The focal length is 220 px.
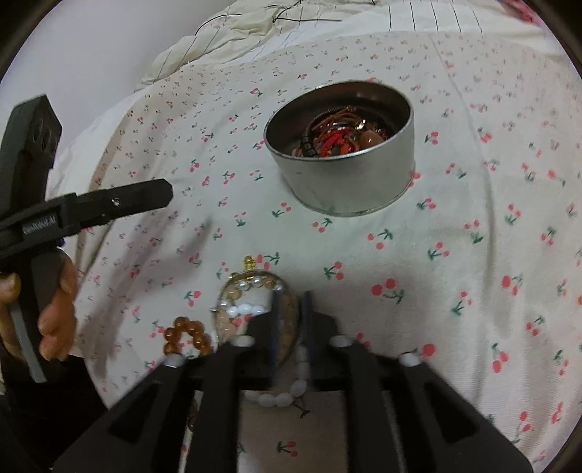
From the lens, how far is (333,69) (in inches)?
8.99

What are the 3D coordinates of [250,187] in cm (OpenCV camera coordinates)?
(-3.5, -4.7, 18.0)

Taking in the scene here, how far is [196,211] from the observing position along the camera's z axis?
0.206m

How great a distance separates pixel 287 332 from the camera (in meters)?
0.114

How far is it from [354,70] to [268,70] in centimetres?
17.2

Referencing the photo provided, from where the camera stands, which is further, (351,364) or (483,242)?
(483,242)

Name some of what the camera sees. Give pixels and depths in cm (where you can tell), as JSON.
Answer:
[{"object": "amber bracelet", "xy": [185, 335]}, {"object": "tin", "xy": [342, 145], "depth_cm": 14.1}, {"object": "clear pouch", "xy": [251, 301]}]

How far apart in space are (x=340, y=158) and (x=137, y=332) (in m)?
0.200

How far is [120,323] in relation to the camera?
0.533 feet

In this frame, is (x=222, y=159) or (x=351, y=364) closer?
(x=351, y=364)

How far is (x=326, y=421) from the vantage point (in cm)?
8.4

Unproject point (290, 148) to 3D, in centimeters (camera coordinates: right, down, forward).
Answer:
(-0.2, -6.9, 15.2)

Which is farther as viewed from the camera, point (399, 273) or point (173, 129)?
point (173, 129)

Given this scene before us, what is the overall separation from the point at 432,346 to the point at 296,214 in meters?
0.116

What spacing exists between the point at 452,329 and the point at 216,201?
20.0 centimetres

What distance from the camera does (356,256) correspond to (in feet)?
0.399

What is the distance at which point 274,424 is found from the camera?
9.2cm

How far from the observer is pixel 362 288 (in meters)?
0.113
